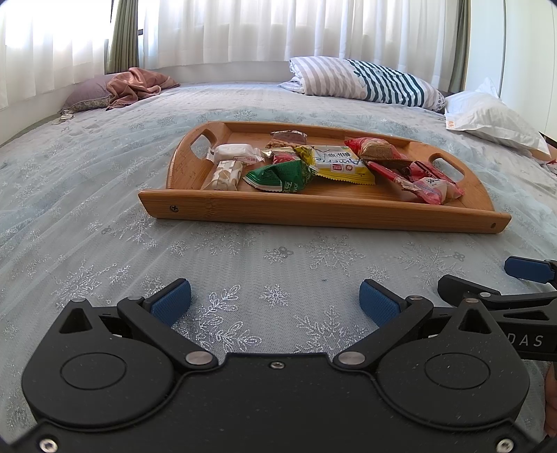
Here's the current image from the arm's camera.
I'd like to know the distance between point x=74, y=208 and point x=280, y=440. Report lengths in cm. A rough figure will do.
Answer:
about 26 centimeters
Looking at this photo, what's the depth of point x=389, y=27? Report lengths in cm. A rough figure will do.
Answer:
about 124 centimeters
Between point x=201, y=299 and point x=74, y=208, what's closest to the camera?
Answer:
point x=201, y=299
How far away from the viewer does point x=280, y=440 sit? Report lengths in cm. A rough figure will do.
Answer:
about 4 centimeters
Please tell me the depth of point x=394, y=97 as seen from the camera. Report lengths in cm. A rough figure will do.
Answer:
about 111 centimeters
